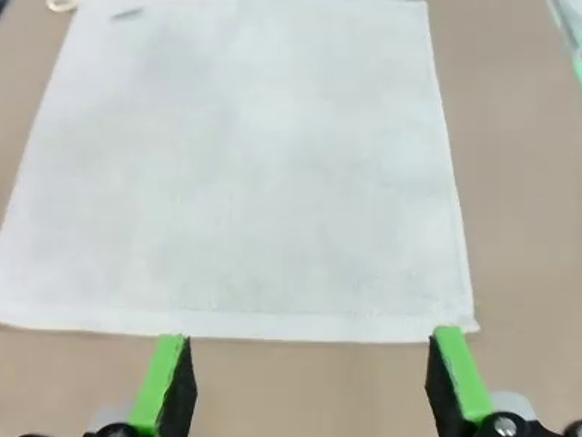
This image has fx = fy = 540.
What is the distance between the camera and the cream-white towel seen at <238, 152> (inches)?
Approx. 16.2 in.
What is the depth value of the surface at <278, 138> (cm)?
Approx. 41.7 cm.
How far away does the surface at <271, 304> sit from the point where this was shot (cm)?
Approx. 35.7 cm.
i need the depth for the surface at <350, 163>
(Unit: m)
Approx. 0.409 m.
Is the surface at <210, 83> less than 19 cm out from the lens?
Nope.
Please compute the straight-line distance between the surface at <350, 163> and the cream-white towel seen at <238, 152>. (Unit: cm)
Approx. 8.7 cm.
